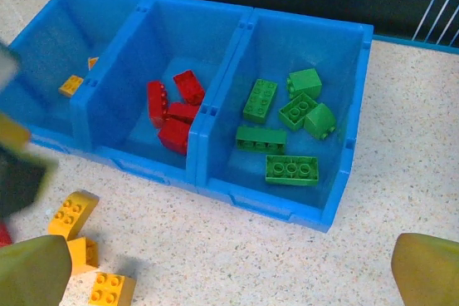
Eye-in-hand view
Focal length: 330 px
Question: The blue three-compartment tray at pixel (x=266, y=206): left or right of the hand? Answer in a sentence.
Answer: Compared with the jaws, the blue three-compartment tray at pixel (x=266, y=206) is off to the right.

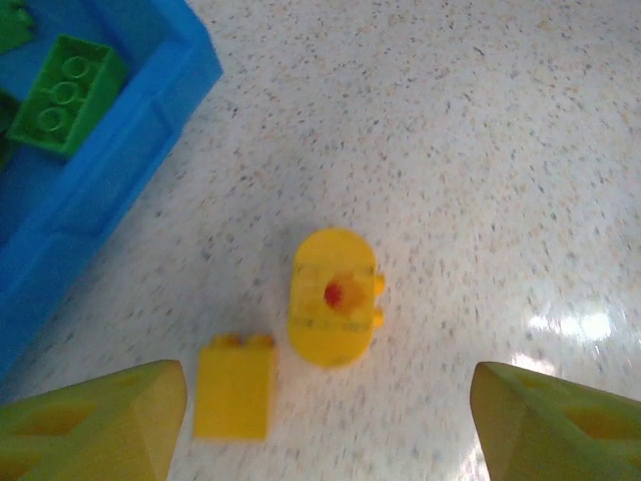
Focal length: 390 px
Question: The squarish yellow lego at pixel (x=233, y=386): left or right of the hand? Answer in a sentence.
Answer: Compared with the jaws, the squarish yellow lego at pixel (x=233, y=386) is off to the left.

